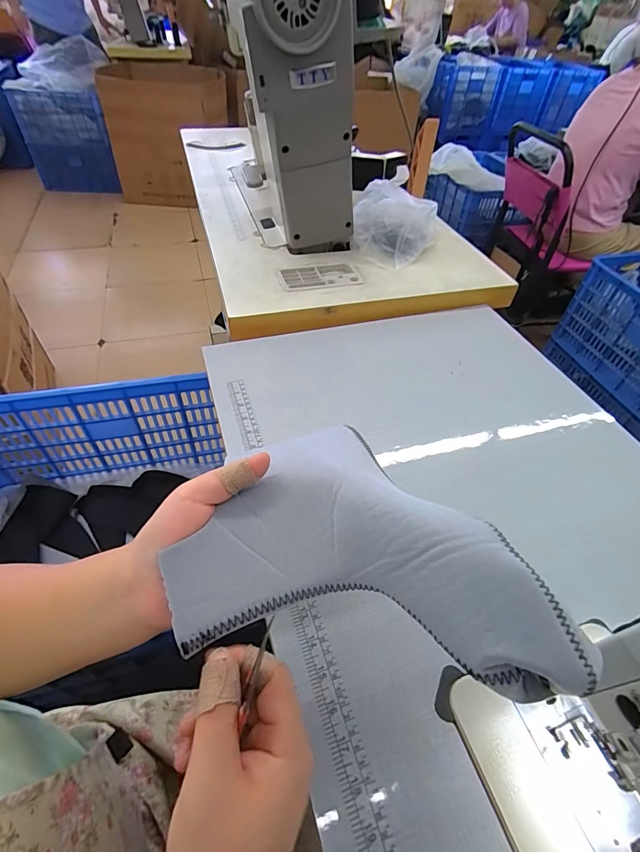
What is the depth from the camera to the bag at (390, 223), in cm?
80.9
